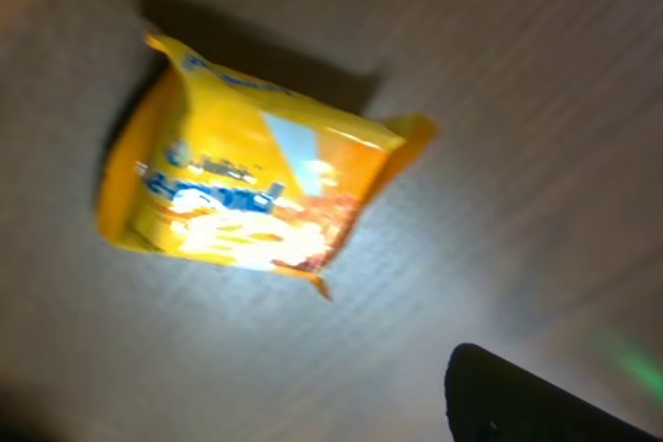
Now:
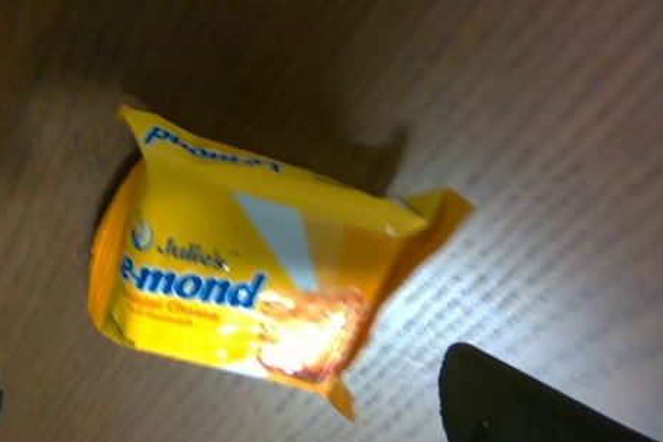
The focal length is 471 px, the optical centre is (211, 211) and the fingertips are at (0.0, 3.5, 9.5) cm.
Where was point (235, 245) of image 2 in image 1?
[260, 160]
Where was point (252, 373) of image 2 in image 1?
[260, 267]
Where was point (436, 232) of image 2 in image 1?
[410, 148]
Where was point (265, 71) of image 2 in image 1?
[274, 6]
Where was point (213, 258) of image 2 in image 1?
[240, 172]
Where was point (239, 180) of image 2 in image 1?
[266, 104]
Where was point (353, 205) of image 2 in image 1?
[353, 125]
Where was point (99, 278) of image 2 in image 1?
[115, 194]
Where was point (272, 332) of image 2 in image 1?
[280, 232]
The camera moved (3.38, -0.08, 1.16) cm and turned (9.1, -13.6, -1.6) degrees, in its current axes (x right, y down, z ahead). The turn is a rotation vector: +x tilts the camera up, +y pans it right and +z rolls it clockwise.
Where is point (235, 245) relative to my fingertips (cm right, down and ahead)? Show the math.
Same point in image 1: (260, 160)
Lens distortion: small
Corrected for the turn = (260, 160) rotated by (-9.1, 13.6, 1.6) degrees = (378, 238)
Disparity in x = 378 - 235 = 143 px
Pixels from centre = 378 - 211 = 167 px
Depth = (focal length * move right - pixels from centre * move ahead) / disparity = (471 * 3.38 - 167 * 1.16) / 143 = (1591.98 - 193.72) / 143 = 1398.26 / 143 = 9.8 cm
Right of the camera = (x - centre x) * depth / focal length = (235 - 211) * 9.8 / 471 = 0.5 cm
Down from the camera = (y - centre y) * depth / focal length = (245 - 211) * 9.8 / 471 = 0.7 cm
Offset = (right, down, depth) - fingertips = (0.5, 0.7, 9.8) - (0.0, 3.5, 9.5) = (0.5, -2.8, 0.3) cm
Between the fingers? no
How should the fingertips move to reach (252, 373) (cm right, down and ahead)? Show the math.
Same point in image 1: (260, 267)
Lens distortion: small
Corrected for the turn = (260, 267) rotated by (-9.1, 13.6, 1.6) degrees = (379, 354)
Disparity in x = 379 - 252 = 127 px
Pixels from centre = 379 - 211 = 168 px
Depth = (focal length * move right - pixels from centre * move ahead) / disparity = (471 * 3.38 - 168 * 1.16) / 127 = (1591.98 - 194.88) / 127 = 1397.1 / 127 = 11.0 cm
Right of the camera = (x - centre x) * depth / focal length = (252 - 211) * 11.0 / 471 = 1.0 cm
Down from the camera = (y - centre y) * depth / focal length = (373 - 211) * 11.0 / 471 = 3.8 cm
Offset = (right, down, depth) - fingertips = (1.0, 3.8, 11.0) - (0.0, 3.5, 9.5) = (1.0, 0.3, 1.5) cm
Between the fingers? maybe
